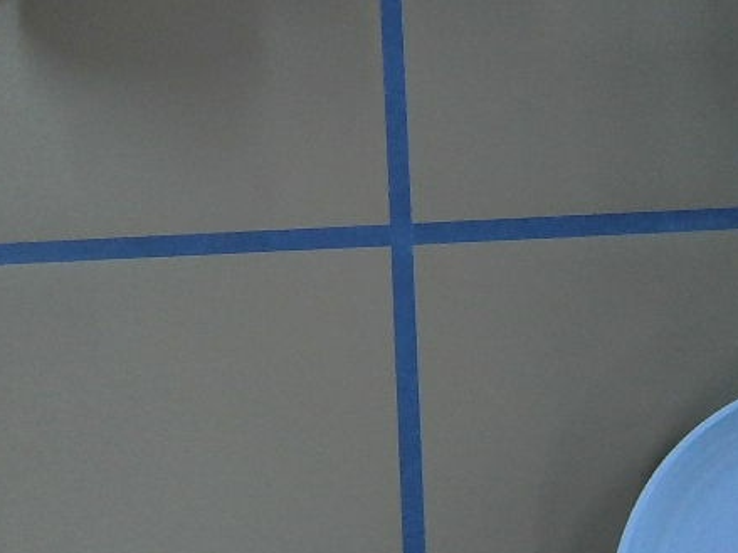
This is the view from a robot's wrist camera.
So how far away from us is pixel (x=157, y=86) in this picture?
a: 0.676 meters
b: 0.313 meters
b: 0.313 meters
So how far away from us is pixel (x=713, y=120) in this picture?
a: 0.227 meters
b: 0.321 meters
b: 0.321 meters
So how far away from us is pixel (x=564, y=224) in this picture?
a: 0.614 meters
b: 0.315 meters
b: 0.315 meters
So how far away from us is pixel (x=683, y=96) in this picture?
a: 0.647 meters
b: 1.304 meters
c: 0.321 meters
c: 0.321 meters
So how far away from us is pixel (x=602, y=335) in this picture?
a: 0.605 meters
b: 0.313 meters
b: 0.313 meters
So how far away from us is pixel (x=187, y=456) in this picture?
a: 0.097 meters
b: 0.303 meters
c: 0.536 meters
d: 0.171 meters
b: 0.303 meters
